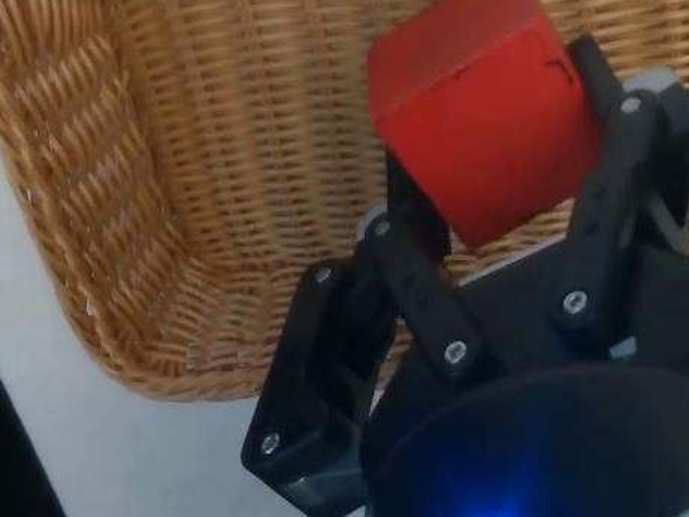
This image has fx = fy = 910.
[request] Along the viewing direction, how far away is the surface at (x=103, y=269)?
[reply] 14.3 inches
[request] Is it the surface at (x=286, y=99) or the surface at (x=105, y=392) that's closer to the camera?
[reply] The surface at (x=286, y=99)
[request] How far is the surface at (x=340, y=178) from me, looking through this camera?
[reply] 14.6 inches
